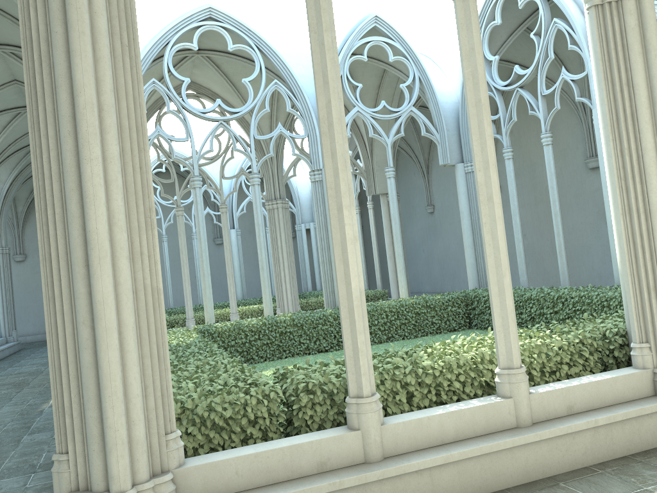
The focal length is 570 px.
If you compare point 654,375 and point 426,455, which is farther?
point 654,375

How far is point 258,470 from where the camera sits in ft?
12.3

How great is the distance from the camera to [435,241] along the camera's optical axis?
24.5 meters

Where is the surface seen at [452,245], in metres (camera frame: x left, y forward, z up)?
(-5.06, 23.20, 0.04)

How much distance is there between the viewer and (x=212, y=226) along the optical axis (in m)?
29.4

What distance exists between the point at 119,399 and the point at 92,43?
2.15m

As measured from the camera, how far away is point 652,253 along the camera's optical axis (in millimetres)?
4937

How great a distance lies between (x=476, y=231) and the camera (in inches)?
558

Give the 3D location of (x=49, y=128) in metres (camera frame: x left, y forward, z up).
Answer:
(1.70, 3.47, 0.72)

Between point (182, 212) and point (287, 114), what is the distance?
14.1ft

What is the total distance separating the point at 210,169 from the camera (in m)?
26.4

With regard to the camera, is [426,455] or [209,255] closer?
[426,455]

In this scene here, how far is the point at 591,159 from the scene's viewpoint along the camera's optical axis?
15.7 metres

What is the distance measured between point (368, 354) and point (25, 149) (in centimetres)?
2041

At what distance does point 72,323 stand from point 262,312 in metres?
14.2

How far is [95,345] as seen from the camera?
3.36m

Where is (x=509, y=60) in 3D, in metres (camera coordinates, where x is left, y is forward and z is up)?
(-5.36, 16.87, 5.53)

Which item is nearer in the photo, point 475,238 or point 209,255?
point 475,238

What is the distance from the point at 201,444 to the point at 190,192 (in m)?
26.2

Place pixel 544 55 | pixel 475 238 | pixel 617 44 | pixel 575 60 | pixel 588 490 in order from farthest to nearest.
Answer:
pixel 575 60 > pixel 475 238 > pixel 544 55 > pixel 617 44 > pixel 588 490

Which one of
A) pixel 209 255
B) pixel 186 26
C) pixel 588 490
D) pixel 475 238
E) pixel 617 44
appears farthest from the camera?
pixel 209 255

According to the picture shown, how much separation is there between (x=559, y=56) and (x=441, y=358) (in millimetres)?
13508

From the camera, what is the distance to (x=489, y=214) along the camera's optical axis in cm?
454
